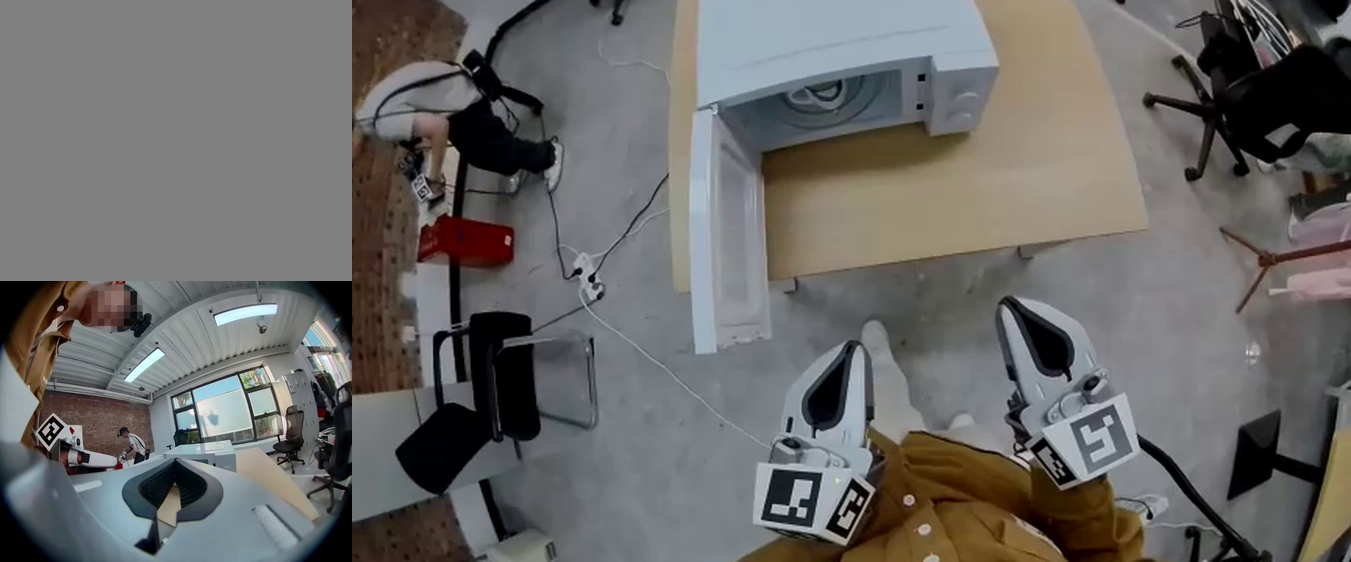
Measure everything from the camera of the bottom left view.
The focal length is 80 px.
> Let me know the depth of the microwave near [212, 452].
1.3 feet
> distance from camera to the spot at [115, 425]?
7.9 feet
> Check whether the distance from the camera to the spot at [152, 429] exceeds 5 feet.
yes
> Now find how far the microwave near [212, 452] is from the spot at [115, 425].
9.8 feet
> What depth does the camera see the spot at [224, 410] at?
7.8 feet
